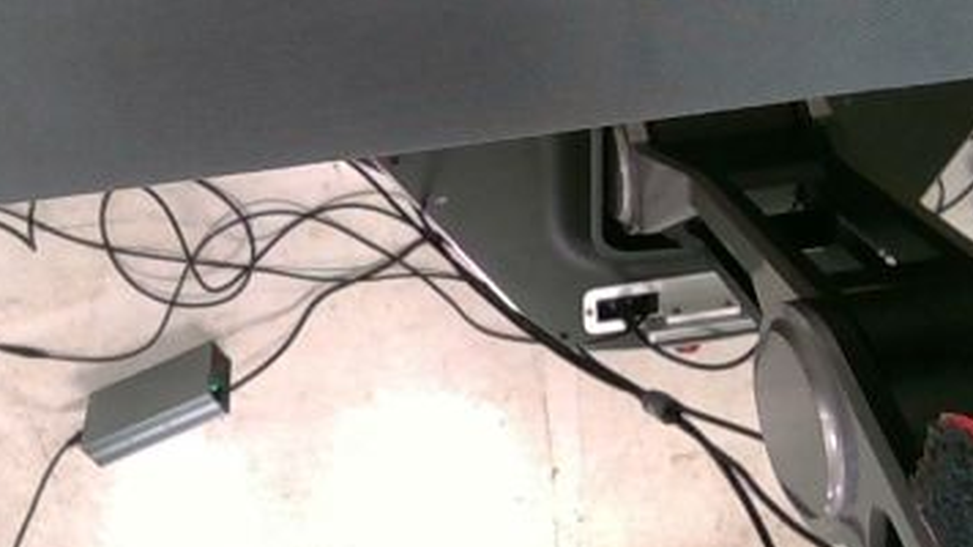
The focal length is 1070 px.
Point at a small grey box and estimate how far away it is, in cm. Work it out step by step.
Pixel: (179, 392)
Opposite edges: (84, 434), (227, 373)
Span in pixels = √((227 - 84)² + (434 - 373)²) = 155 px
True span ≈ 21.3 cm
Depth = focal length × true span / span in pixels = 1070 × 21.3 / 155 = 147.0 cm
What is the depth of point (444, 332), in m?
1.444
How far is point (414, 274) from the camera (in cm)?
137.7
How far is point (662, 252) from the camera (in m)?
0.957
